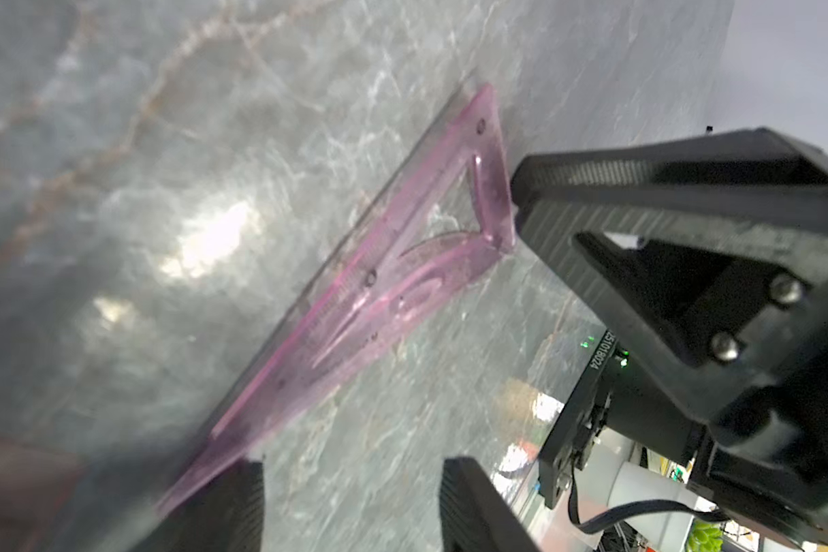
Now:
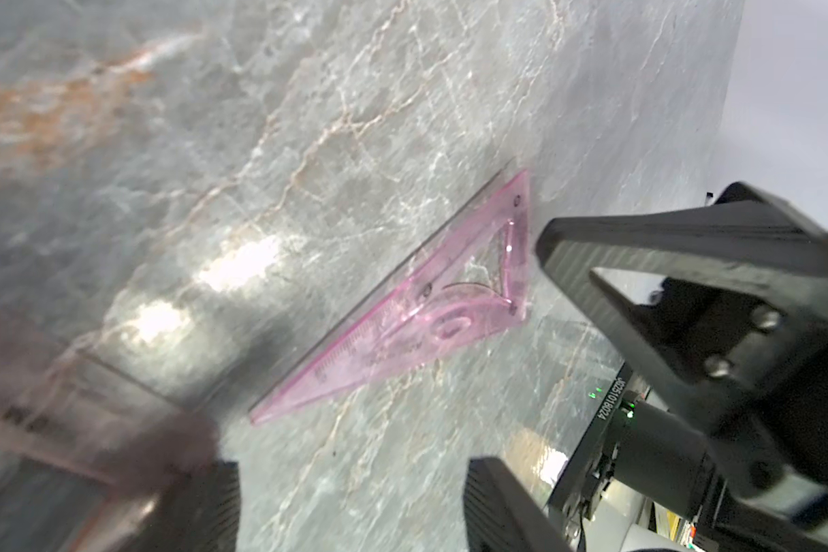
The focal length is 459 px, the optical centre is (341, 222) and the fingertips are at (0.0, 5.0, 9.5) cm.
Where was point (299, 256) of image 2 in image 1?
[175, 218]
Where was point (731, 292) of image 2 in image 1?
[744, 259]
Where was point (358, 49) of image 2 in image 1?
out of view
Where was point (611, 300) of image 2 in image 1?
[599, 269]
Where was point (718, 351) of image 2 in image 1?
[726, 328]
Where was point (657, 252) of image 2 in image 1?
[654, 211]
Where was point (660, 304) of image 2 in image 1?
[658, 268]
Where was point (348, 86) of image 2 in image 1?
out of view
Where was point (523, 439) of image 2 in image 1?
[508, 402]
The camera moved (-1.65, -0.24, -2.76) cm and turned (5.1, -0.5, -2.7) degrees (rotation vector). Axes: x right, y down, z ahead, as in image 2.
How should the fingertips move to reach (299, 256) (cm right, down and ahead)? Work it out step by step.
In image 1: (175, 218)
Lens distortion: small
With the camera's turn undone = (175, 218) rotated by (-5.1, 0.5, 2.7) degrees = (179, 251)
Disparity in x = 179 - 299 = -120 px
Pixels from centre = 179 - 341 = -162 px
Depth = (focal length * move right - pixels from centre * move ahead) / disparity = (459 * (-1.65) - (-162) * (-2.76)) / (-120) = (-757.35 - 447.12) / (-120) = -1204.47 / (-120) = 10.0 cm
Right of the camera = (x - centre x) * depth / focal length = (299 - 341) * 10.0 / 459 = -0.9 cm
Down from the camera = (y - centre y) * depth / focal length = (256 - 222) * 10.0 / 459 = 0.7 cm
From the fingertips = (right, down, depth) - fingertips = (-0.9, 0.7, 10.0) - (0.0, 5.0, 9.5) = (-0.9, -4.3, 0.5) cm
Between the fingers? no
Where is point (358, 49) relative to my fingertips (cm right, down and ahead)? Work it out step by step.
In image 1: out of view, so can't triangulate
Depth by eye: about 9.8 cm
Right of the camera: about 0.4 cm
Down from the camera: about -3.4 cm
From the fingertips = (right, down, depth) - fingertips = (0.4, -3.4, 9.8) - (0.0, 5.0, 9.5) = (0.4, -8.4, 0.3) cm
Between the fingers? no
